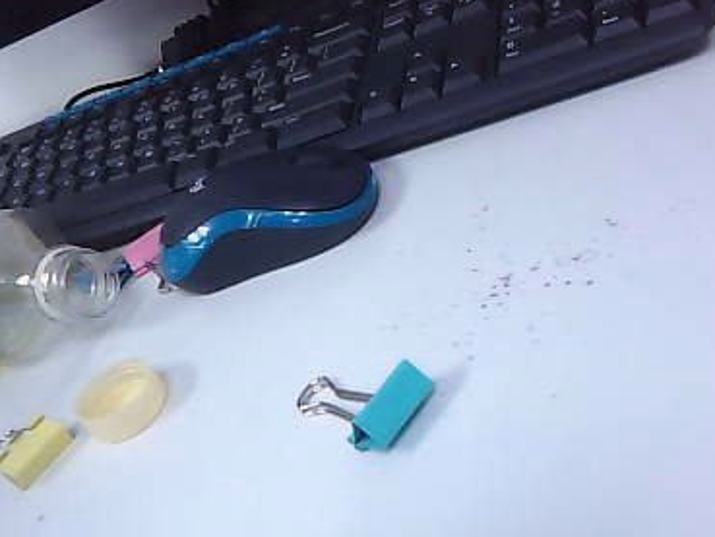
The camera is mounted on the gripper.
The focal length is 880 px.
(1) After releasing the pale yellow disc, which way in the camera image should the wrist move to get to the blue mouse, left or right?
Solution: Right.
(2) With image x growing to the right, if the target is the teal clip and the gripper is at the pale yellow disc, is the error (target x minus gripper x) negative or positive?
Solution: Positive.
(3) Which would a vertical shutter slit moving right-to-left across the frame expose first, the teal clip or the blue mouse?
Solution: The teal clip.
